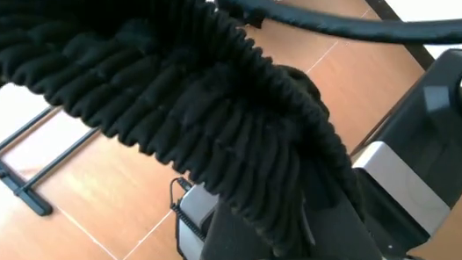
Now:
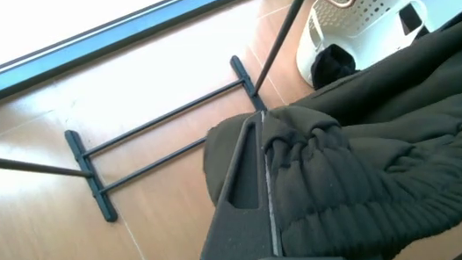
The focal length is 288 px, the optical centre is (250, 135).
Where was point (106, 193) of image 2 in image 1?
[31, 188]
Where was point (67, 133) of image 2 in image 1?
out of view
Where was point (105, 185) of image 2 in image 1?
[27, 180]
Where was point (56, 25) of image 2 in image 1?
out of view
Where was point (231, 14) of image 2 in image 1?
out of view
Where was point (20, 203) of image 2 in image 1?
out of view
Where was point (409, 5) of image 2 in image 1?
out of view
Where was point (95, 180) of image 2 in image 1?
[11, 178]
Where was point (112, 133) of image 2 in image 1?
[16, 123]
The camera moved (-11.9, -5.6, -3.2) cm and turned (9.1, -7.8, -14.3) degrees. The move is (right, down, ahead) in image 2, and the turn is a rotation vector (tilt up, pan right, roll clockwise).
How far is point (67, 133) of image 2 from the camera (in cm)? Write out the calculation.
Match in image 1: out of view, so can't triangulate
Depth by eye ≈ 112.7 cm
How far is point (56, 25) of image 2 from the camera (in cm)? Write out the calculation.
Match in image 1: out of view, so can't triangulate
Depth by eye ≈ 119.5 cm
